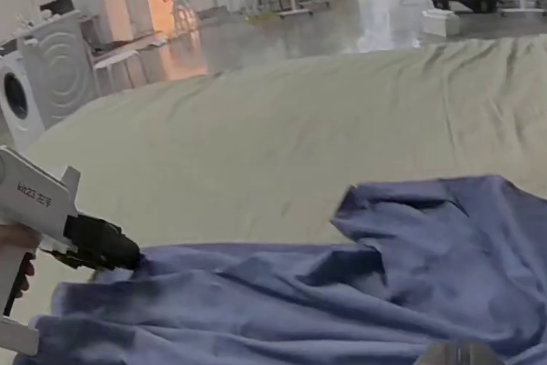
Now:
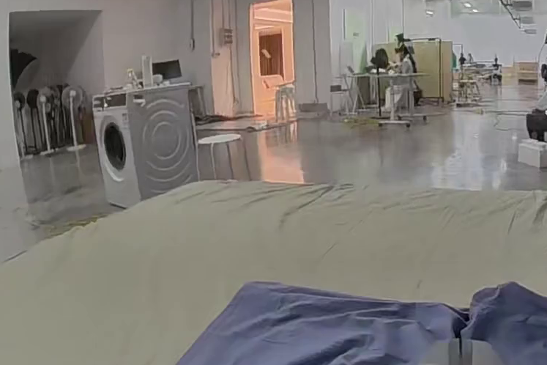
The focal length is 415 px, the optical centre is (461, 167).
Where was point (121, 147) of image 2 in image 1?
[22, 96]
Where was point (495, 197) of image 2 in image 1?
[386, 55]
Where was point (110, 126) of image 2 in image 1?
[8, 76]
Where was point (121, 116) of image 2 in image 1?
[16, 63]
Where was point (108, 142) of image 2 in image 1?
[9, 94]
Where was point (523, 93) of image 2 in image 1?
out of view
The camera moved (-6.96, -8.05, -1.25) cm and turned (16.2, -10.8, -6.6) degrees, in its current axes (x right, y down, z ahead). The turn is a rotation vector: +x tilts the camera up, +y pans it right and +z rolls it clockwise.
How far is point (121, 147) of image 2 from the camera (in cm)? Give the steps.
Match in image 1: (22, 96)
Lens distortion: too large to triangulate
Depth by eye ~ 223.1 cm
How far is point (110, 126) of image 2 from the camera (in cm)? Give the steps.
Match in image 1: (8, 76)
Lens distortion: too large to triangulate
Depth by eye ~ 221.8 cm
